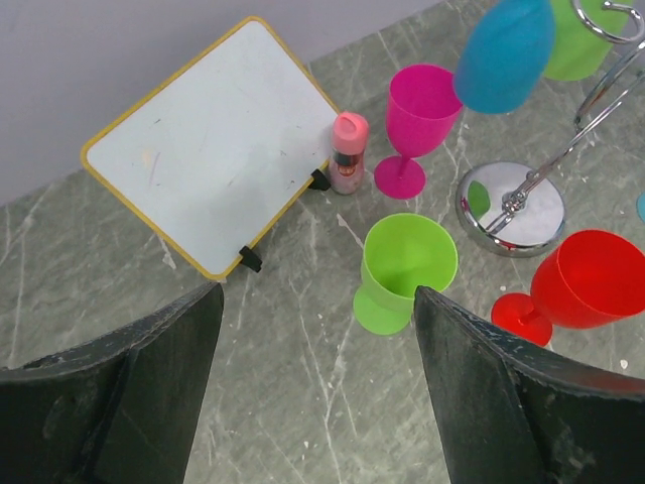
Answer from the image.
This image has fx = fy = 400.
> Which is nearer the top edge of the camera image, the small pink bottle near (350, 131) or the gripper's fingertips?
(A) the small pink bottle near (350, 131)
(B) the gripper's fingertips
A
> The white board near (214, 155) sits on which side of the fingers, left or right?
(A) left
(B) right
A
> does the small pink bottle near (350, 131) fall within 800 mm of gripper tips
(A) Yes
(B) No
A
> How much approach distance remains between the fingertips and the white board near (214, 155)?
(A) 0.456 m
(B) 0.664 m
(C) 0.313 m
C
